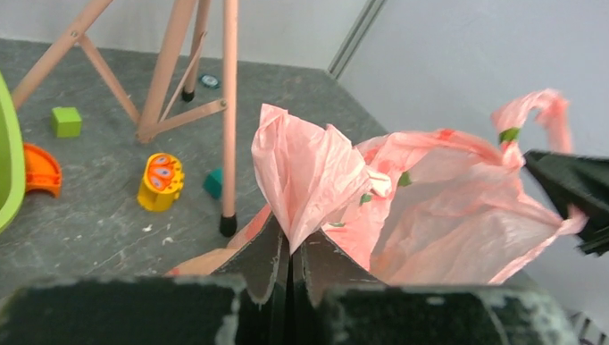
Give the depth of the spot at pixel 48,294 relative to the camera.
3.3 cm or so.
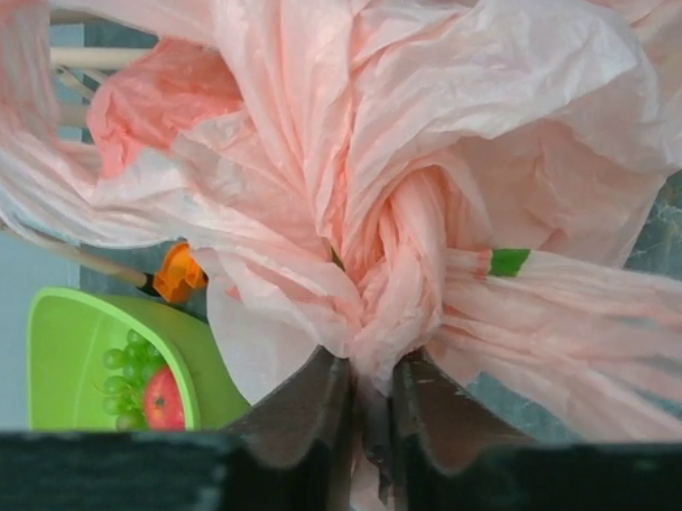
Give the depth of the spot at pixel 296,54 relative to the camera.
12.3 cm or so.
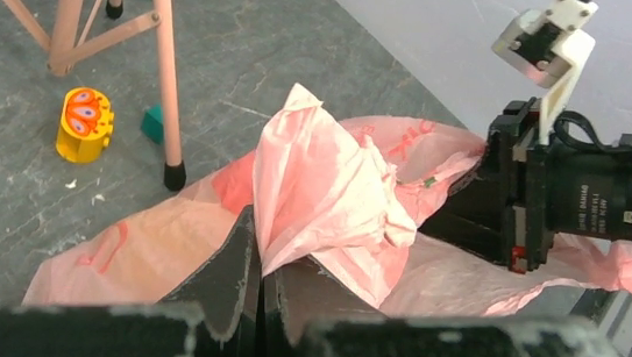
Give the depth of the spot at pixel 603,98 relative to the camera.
71.9 cm or so.
